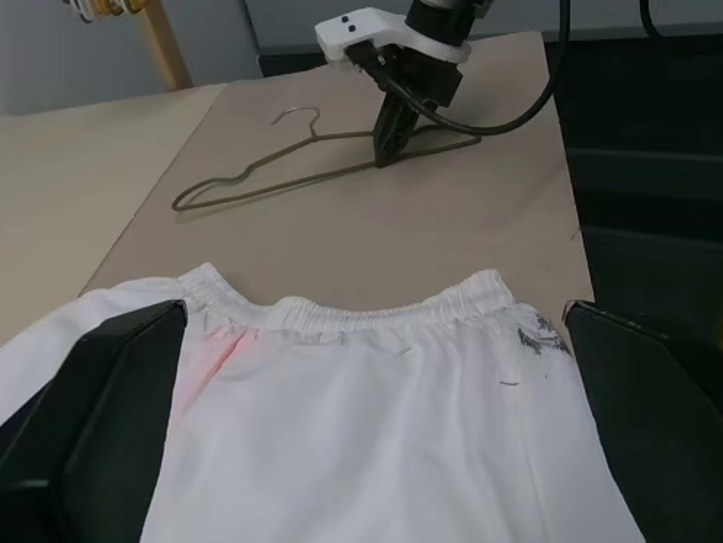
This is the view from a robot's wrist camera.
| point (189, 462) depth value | 28.0 centimetres. |
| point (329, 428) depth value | 28.3 centimetres. |
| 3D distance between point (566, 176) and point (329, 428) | 26.2 centimetres. |
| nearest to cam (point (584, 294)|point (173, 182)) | Point (584, 294). |
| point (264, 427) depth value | 28.8 centimetres. |
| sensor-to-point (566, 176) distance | 42.6 centimetres. |
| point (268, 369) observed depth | 31.5 centimetres. |
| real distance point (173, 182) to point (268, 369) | 31.1 centimetres. |
